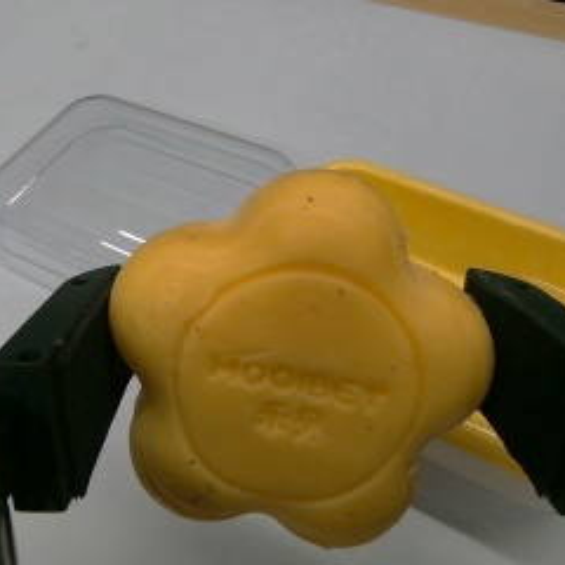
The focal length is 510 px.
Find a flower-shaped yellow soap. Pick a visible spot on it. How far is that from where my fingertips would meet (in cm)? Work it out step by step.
Where the fingertips would meet: pixel (289, 312), depth ~ 11.2 cm
Flower-shaped yellow soap: pixel (307, 347), depth ~ 7.0 cm
Ahead = object depth - fingertip depth = 7.0 - 11.2 = -4.2 cm
Right of the fingertips ~ -0.1 cm
Down from the fingertips ~ 0.2 cm
Total distance = sqrt(ahead**2 + right**2 + down**2) = sqrt((-4.2)**2 + (-0.1)**2 + 0.2**2) = 4.2 cm
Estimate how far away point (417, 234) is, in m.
0.21
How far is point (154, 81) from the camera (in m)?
0.30
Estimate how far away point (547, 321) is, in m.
0.07
